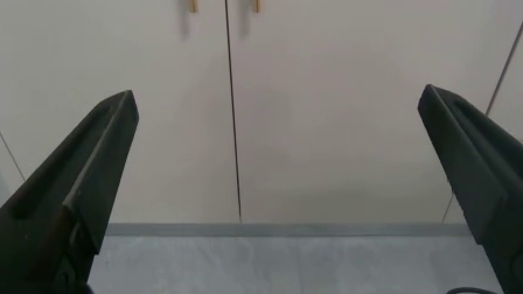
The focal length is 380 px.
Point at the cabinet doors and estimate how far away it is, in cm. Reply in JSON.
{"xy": [348, 55], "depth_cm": 49.3}
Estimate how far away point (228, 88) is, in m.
0.526
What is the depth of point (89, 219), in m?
0.088
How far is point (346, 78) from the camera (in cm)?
51.5
